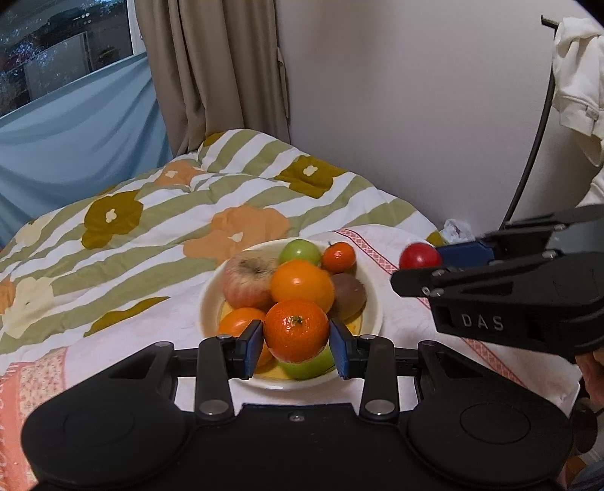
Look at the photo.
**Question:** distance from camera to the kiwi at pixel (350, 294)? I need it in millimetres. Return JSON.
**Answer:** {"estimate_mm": 289}

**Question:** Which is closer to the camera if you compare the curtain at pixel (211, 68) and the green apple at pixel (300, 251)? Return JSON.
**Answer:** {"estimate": "green apple"}

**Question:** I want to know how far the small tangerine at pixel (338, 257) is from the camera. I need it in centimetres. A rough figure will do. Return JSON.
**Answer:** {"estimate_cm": 31}

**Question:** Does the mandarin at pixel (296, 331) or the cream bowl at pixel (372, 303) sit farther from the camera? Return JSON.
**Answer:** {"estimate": "cream bowl"}

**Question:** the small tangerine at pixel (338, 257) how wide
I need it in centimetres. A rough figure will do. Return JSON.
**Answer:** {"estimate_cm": 4}

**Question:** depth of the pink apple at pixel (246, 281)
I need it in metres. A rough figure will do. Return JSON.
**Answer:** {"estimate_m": 0.27}

